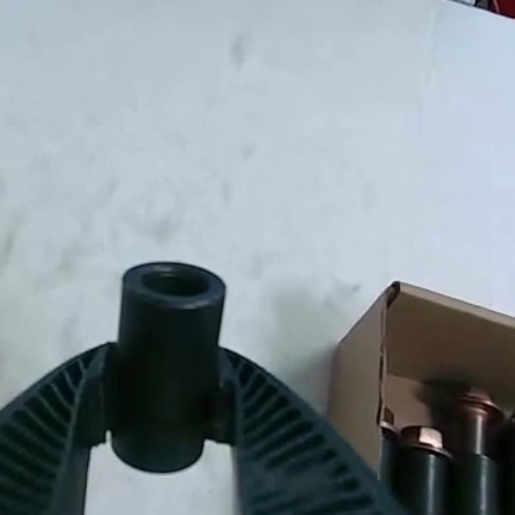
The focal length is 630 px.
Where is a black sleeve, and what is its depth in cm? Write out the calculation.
Location: (167, 346)
Edge pixels: (163, 262), (169, 471)
Span in the image = √((169 − 163)² + (471 − 262)²) = 209 px
Real span ≈ 4.3 cm
Depth = focal length × real span ÷ span in the image = 630 × 4.3 ÷ 209 = 13.0 cm
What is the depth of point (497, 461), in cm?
23.0
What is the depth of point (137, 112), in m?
0.31
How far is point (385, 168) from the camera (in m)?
0.32
